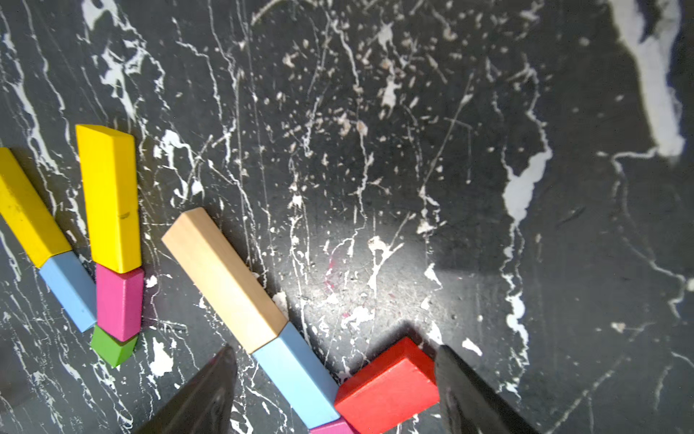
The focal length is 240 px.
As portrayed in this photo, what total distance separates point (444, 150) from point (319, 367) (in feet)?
0.465

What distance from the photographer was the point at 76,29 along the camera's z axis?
0.149m

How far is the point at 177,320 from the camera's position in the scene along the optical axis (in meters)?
0.193

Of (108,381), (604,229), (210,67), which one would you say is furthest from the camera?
(108,381)

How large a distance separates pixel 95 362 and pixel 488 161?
37.9 cm

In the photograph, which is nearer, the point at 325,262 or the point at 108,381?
the point at 325,262

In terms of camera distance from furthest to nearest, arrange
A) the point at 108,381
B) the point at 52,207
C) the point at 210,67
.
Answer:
1. the point at 108,381
2. the point at 52,207
3. the point at 210,67

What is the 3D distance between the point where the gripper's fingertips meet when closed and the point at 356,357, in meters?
0.067

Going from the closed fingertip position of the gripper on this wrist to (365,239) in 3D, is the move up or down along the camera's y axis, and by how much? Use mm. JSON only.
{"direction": "up", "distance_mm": 41}

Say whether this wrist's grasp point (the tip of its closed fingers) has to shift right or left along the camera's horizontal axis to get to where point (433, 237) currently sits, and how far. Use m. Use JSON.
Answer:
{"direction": "right", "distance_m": 0.047}

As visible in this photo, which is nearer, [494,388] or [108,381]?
[494,388]

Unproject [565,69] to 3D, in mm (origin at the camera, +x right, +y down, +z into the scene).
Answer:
(85, -52, 90)

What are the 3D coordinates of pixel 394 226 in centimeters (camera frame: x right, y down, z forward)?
(2.9, 0.3, 12.4)

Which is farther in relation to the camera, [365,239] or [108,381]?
[108,381]

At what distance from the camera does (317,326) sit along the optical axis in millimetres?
156

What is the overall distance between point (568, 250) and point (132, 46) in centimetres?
24.5

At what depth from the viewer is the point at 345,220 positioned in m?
0.131

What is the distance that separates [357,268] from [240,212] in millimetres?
78

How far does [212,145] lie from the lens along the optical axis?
14.3cm

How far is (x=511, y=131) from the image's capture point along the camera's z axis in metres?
0.100

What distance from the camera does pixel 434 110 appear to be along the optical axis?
0.106 m

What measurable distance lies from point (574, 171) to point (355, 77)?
9.8 cm

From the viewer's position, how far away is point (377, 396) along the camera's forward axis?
0.456 ft

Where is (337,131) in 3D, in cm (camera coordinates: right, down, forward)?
(0.0, -4.1, 12.0)

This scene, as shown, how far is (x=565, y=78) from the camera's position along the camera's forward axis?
0.091 m

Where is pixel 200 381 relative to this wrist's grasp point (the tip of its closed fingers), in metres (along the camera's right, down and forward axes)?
(-0.040, -0.007, -0.025)

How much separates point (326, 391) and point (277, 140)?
0.145 meters
